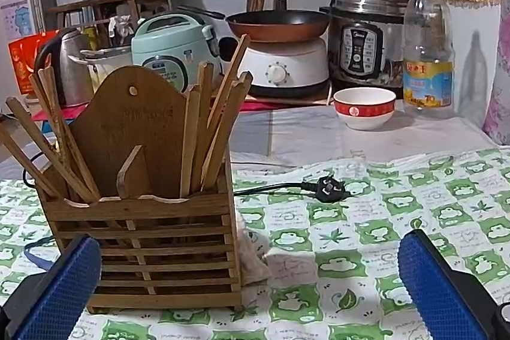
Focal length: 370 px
**Question:** Suppose something hits the plug located at (328, 190) on the side opposite the oil bottle located at (428, 54). Does the plug located at (328, 190) move right or left in the image?
**Answer:** right

**Question:** In image pixel coordinates, with x growing rightward, does the plug located at (328, 190) have a larger x value than the oil bottle located at (428, 54)?
**Answer:** no

**Question:** To protect a centred gripper from the red-white bowl located at (365, 107), on which side should a bumper pad go, left or right?
**Answer:** right

